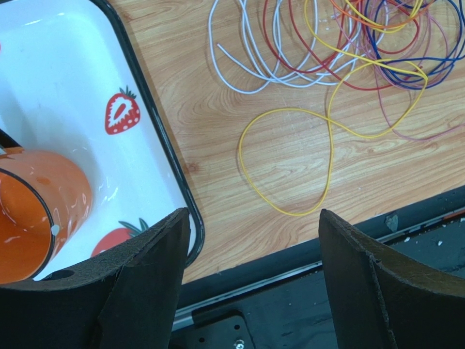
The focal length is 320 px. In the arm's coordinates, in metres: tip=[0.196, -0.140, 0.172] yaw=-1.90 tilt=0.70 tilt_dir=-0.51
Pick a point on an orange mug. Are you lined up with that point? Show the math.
Orange mug: pixel (17, 193)
Spot straight below the gripper: (229, 165)
Gap right in the image ≈ -0.188 m
Gap up in the image ≈ -0.021 m
Image right, in the arm's axes = (cos(yaw), sin(yaw)) = (cos(-1.90), sin(-1.90)) = (-0.323, -0.946)
Image up, in the arm's axes = (-sin(yaw), cos(yaw)) = (0.946, -0.323)
Move = gap right × image right + gap up × image up = -0.188 × (-0.323, -0.946) + (-0.021) × (0.946, -0.323) = (0.041, 0.185) m
Goal = tip + move = (0.196, -0.140) + (0.041, 0.185) = (0.237, 0.045) m
Distance to move = √(0.041² + 0.185²) = 0.189 m
Lined up (within 0.02 m)? 0.189 ≥ 0.02, so no
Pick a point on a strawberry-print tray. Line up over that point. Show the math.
Strawberry-print tray: pixel (41, 71)
Spot straight below the gripper: (229, 165)
Gap right in the image ≈ -0.160 m
Gap up in the image ≈ 0.083 m
Image right, in the arm's axes = (cos(yaw), sin(yaw)) = (cos(-1.90), sin(-1.90)) = (-0.323, -0.946)
Image up, in the arm's axes = (-sin(yaw), cos(yaw)) = (0.946, -0.323)
Move = gap right × image right + gap up × image up = -0.160 × (-0.323, -0.946) + 0.083 × (0.946, -0.323) = (0.130, 0.125) m
Goal = tip + move = (0.196, -0.140) + (0.130, 0.125) = (0.326, -0.015) m
Distance to move = √(0.130² + 0.125²) = 0.180 m
Already lined up (within 0.02 m)? 0.180 ≥ 0.02, so no
